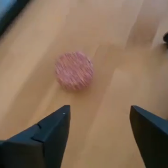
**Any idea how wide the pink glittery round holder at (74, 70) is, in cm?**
5.9

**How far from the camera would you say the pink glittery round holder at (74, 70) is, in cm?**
24.0

